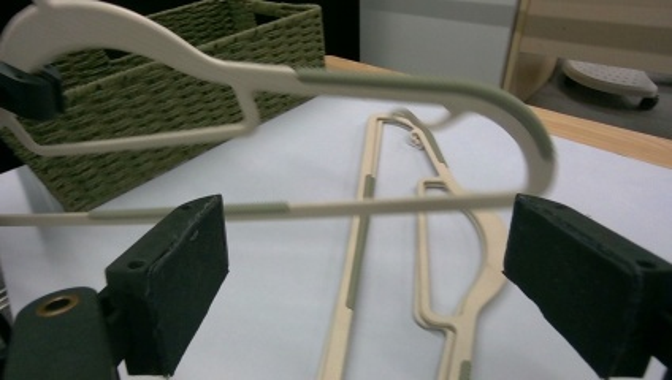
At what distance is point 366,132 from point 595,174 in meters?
0.237

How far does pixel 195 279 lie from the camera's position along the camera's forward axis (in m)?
0.078

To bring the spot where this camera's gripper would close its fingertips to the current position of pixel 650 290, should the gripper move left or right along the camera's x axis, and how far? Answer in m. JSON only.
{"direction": "right", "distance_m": 0.047}

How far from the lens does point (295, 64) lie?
1.558 ft

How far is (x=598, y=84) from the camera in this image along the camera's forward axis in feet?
5.018

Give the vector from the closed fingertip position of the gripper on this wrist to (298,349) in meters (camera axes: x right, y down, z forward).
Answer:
(-0.033, 0.100, 0.117)

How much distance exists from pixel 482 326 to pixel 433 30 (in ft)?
5.049

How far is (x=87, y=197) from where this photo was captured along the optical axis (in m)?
0.359

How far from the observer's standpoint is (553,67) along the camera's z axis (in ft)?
5.813

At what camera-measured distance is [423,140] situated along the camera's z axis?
0.396m

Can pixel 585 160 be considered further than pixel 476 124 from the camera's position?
No

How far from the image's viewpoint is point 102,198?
0.369m

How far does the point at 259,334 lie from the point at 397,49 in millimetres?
1687

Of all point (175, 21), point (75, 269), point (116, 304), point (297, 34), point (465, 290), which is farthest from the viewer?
point (175, 21)

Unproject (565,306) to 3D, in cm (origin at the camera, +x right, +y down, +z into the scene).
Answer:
(5.2, 2.6, 7.7)

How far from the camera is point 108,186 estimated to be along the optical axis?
1.207ft

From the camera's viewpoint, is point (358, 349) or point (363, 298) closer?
point (358, 349)

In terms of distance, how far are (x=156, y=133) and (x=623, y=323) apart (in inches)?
16.28

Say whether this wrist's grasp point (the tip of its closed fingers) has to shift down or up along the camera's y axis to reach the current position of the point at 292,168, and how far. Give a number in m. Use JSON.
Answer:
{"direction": "up", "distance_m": 0.030}

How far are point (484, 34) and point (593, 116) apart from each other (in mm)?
627

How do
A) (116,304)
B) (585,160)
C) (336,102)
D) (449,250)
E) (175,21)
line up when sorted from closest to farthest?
(116,304), (449,250), (585,160), (336,102), (175,21)

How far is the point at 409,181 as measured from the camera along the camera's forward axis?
1.149 feet

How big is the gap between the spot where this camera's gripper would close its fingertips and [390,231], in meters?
0.195

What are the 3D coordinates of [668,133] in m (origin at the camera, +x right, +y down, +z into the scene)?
(1.305, -0.219, 1.344)

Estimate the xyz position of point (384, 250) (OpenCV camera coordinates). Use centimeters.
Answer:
(4.1, 5.1, 28.6)

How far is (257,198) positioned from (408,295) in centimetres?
18.1

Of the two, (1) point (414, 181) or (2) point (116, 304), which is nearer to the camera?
(2) point (116, 304)
